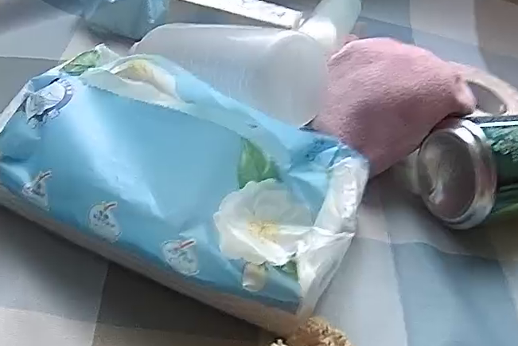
Would a 3.4 cm slot accommodate the blue tissue pack located at (x=122, y=153) widthwise? Yes or no?
Answer:
No
The blue tissue pack located at (x=122, y=153) or the pink cloth located at (x=388, y=92): which one is farther away from the camera?
Answer:
The pink cloth
If I'm looking through this camera, how far away is the white plastic bottle located at (x=273, y=71)? A rough figure will do.
Answer:
24 cm
